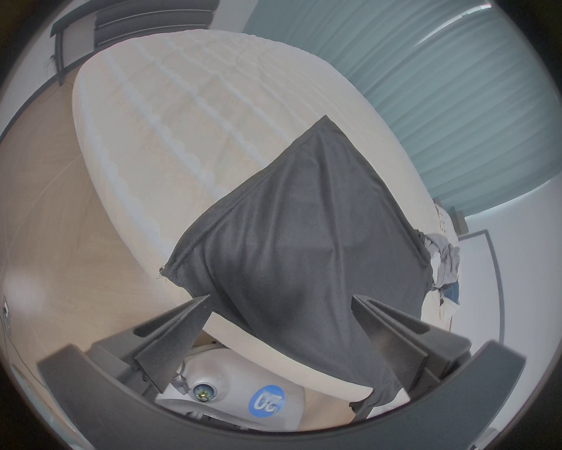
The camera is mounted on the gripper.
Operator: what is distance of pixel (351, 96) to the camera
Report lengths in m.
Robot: About 0.593 m.
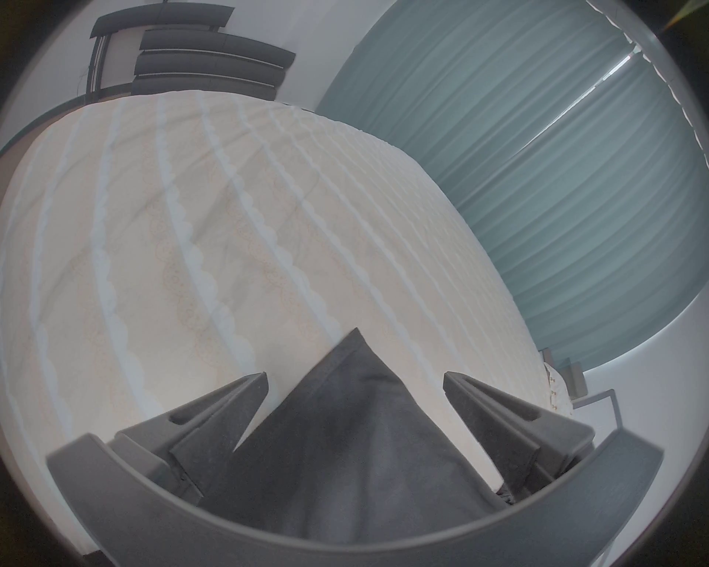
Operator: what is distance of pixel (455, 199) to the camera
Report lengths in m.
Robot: About 1.135 m.
